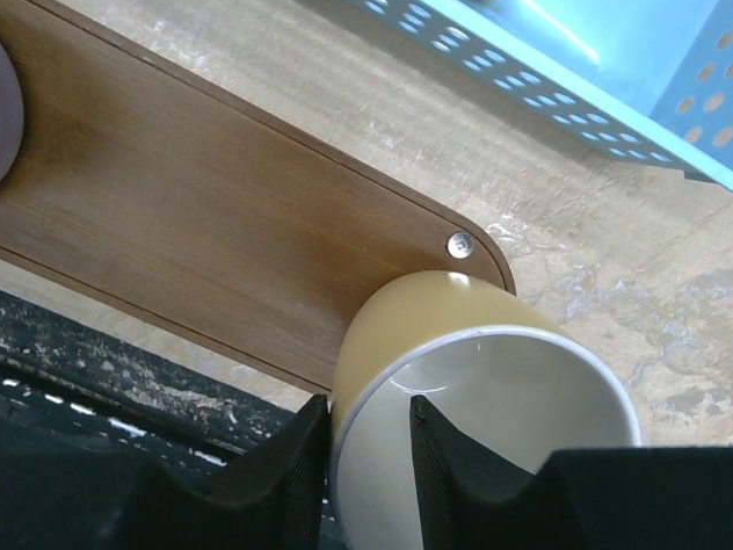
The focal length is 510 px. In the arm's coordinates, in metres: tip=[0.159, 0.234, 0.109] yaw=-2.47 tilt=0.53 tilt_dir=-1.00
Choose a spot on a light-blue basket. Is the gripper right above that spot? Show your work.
Light-blue basket: at (688, 79)
Going straight down, the gripper lands at: (360, 325)
Gap right in the picture ≈ 0.147 m
Gap up in the picture ≈ 0.104 m
Picture right, in the arm's axes = (cos(yaw), sin(yaw)) = (cos(-2.47), sin(-2.47)) = (-0.783, -0.622)
Picture up, in the arm's axes = (-sin(yaw), cos(yaw)) = (0.622, -0.783)
Move = gap right · picture right + gap up · picture up = 0.147 · (-0.783, -0.622) + 0.104 · (0.622, -0.783) = (-0.050, -0.173) m
Target = tip + move = (0.159, 0.234) + (-0.050, -0.173) = (0.109, 0.061) m
Distance to move = √((-0.050)² + (-0.173)²) = 0.180 m
Lined up (within 0.02 m)? 0.180 ≥ 0.02, so no
